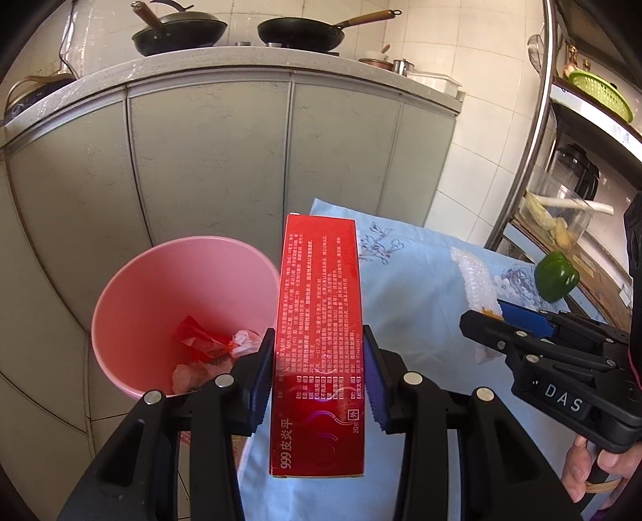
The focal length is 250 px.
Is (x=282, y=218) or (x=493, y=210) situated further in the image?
(x=493, y=210)

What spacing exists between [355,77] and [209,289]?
64.9 centimetres

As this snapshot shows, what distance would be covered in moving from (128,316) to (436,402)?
32.3 centimetres

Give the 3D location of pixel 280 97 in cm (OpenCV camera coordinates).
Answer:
(-9.5, -42.3, 48.6)

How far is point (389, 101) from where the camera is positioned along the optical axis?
627 mm

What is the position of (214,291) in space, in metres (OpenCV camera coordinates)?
(-0.155, 0.029, 0.342)

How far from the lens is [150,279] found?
27.5 cm

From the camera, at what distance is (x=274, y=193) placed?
0.66 m

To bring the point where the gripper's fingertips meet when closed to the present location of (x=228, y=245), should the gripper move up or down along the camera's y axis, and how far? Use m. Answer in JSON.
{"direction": "up", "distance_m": 0.068}

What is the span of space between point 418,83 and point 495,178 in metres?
0.49

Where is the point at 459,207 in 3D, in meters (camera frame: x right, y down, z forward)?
(0.635, -0.292, 0.965)

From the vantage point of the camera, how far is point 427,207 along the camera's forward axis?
1097 millimetres

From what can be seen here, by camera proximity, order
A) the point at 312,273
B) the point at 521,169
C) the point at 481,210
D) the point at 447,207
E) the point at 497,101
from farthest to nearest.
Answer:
the point at 447,207
the point at 481,210
the point at 497,101
the point at 521,169
the point at 312,273

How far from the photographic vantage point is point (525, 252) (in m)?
0.44

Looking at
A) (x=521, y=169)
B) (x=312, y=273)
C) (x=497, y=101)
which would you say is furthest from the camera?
(x=497, y=101)

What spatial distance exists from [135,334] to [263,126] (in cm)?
52.4

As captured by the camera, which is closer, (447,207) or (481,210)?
(481,210)

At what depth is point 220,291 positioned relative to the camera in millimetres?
341

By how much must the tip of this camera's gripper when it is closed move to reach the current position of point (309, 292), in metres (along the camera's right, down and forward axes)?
(-0.005, -0.025, -0.015)

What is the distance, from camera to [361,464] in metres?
0.08

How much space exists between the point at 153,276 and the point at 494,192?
44.02 inches

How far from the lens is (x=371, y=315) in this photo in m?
0.25

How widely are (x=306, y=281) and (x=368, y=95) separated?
2.351 feet

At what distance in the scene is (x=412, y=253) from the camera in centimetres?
33.9

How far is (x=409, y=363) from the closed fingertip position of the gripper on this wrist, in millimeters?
127

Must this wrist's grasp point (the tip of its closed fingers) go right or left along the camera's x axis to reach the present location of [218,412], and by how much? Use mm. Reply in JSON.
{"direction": "left", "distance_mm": 30}

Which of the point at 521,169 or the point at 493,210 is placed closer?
the point at 521,169
